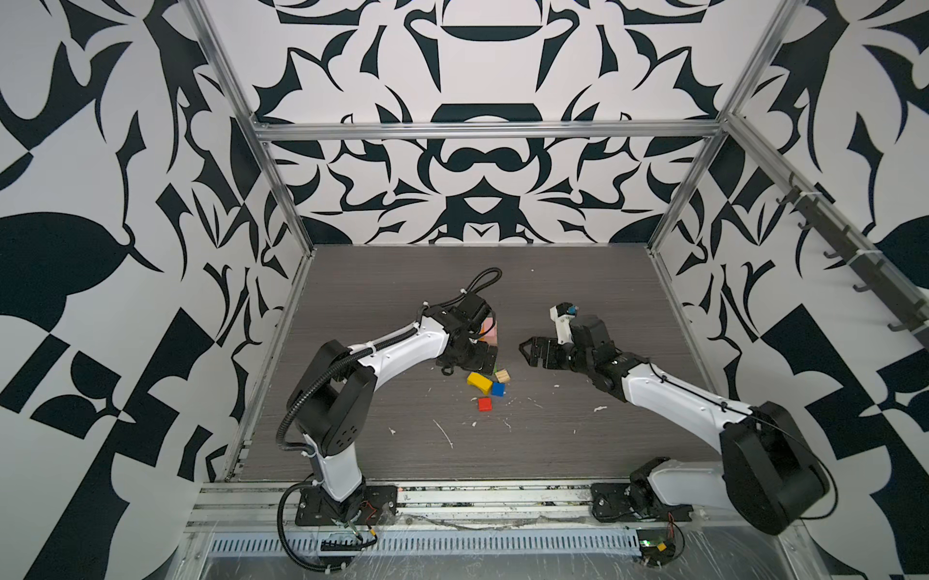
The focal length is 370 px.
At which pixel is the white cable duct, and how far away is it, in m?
(565, 542), 0.715 m
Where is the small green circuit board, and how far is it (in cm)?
(657, 547), 71.4 cm
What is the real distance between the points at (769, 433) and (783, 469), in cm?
4.3
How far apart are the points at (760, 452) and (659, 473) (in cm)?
24.4
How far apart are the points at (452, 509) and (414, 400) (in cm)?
25.2
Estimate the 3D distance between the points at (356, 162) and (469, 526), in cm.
93.7
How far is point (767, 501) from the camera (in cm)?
41.6
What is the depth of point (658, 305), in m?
1.147
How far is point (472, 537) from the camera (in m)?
0.721
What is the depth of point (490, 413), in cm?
87.9
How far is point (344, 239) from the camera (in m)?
1.260
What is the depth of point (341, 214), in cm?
118.2
